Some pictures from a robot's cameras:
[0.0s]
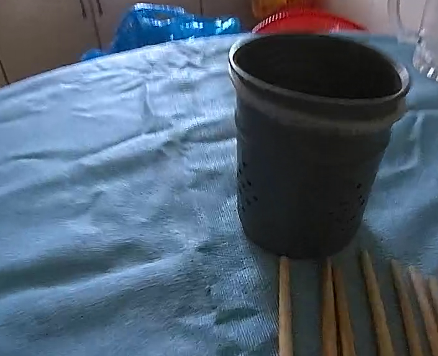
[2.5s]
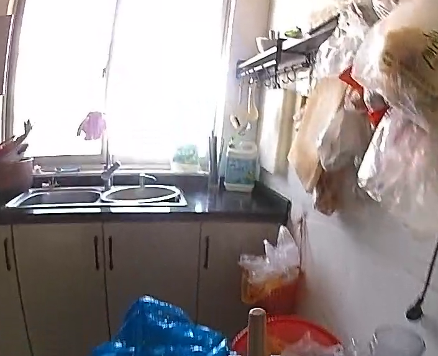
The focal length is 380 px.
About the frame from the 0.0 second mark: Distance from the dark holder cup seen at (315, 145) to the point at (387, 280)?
9.5 cm

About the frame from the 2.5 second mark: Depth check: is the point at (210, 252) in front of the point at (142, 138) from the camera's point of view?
Yes

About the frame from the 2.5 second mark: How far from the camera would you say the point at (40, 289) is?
134.9 cm

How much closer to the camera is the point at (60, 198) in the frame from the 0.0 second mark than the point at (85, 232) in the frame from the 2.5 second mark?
110.2 cm

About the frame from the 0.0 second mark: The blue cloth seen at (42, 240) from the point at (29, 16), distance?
121.7 cm

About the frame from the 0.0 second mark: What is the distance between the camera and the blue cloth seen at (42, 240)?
22.8 cm

